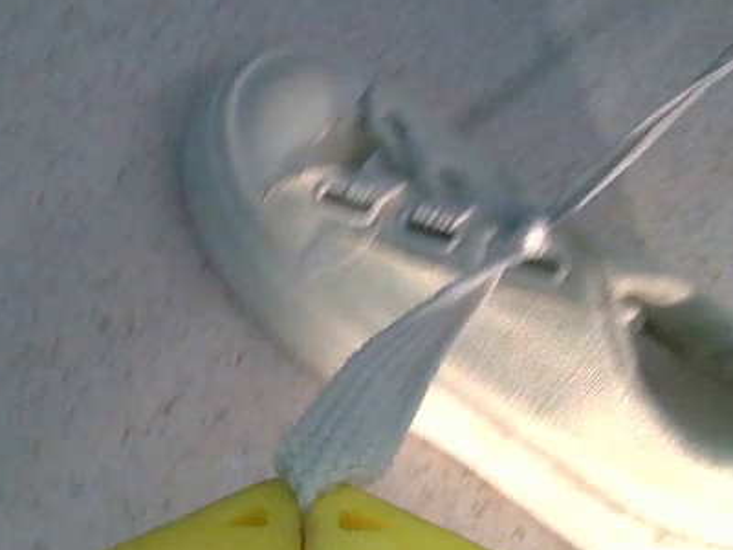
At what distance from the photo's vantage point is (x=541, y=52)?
1.185 feet

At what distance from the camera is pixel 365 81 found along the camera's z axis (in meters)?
0.264

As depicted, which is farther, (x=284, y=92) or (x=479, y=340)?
(x=284, y=92)

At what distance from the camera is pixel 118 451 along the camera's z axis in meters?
0.238

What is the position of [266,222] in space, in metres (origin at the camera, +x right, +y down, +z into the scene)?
(-0.034, -0.018, 0.240)

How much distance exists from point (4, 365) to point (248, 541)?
0.202m

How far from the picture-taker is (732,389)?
0.767 ft

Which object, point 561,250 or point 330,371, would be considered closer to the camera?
point 561,250

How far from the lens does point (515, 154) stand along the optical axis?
1.087 feet

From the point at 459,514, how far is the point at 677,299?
104mm

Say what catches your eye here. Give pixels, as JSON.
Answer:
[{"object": "flat lace", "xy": [385, 384]}]

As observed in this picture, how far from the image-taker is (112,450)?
0.238 m

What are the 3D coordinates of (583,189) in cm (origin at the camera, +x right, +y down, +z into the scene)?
(9.7, -3.8, 33.0)

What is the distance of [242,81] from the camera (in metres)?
0.252

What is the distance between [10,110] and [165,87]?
0.214ft

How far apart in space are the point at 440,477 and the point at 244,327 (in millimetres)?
90

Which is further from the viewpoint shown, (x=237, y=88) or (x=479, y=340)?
(x=237, y=88)

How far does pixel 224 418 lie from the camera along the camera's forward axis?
0.251 m
